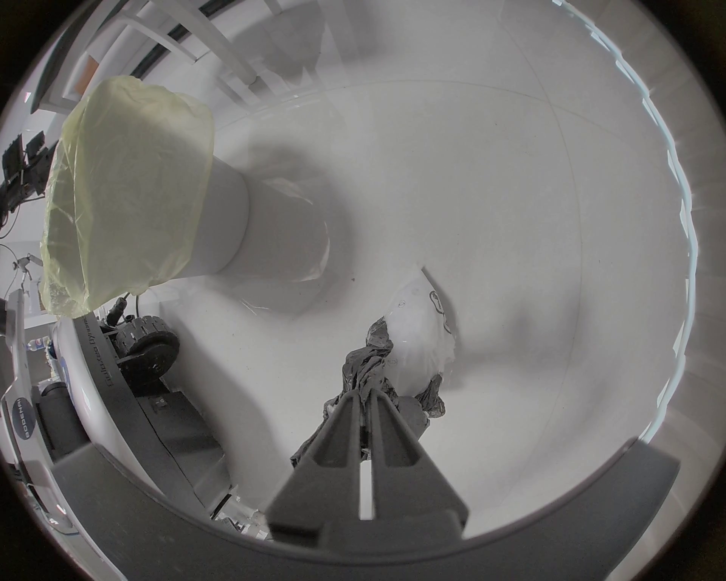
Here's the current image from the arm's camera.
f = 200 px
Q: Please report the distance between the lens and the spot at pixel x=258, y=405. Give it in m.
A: 0.293 m, roughly.
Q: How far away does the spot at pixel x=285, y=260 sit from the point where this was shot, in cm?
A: Close to 24.9 cm.
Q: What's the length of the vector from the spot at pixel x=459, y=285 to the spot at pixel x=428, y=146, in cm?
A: I'd say 17.4 cm.
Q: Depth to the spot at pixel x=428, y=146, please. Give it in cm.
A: Approximately 19.8 cm.
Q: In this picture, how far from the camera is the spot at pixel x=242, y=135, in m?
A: Close to 0.241 m.
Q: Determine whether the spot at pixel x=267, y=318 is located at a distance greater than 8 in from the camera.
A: Yes
